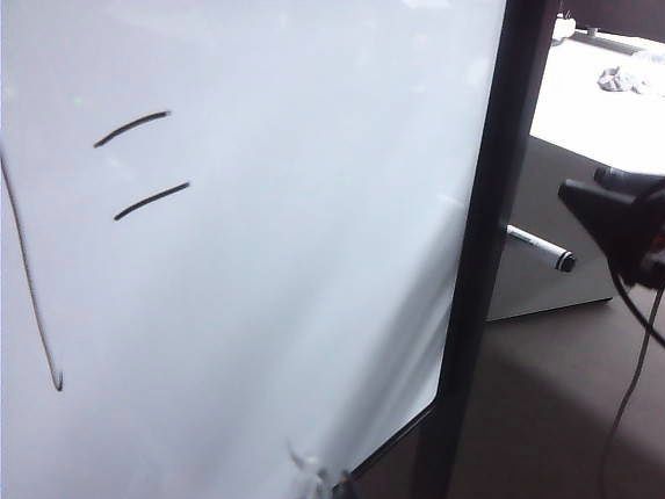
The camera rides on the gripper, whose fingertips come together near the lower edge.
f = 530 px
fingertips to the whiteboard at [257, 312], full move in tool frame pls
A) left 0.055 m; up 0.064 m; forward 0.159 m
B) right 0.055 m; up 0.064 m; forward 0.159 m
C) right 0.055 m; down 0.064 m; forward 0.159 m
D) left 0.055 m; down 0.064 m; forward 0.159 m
D
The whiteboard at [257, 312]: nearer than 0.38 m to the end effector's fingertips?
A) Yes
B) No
A
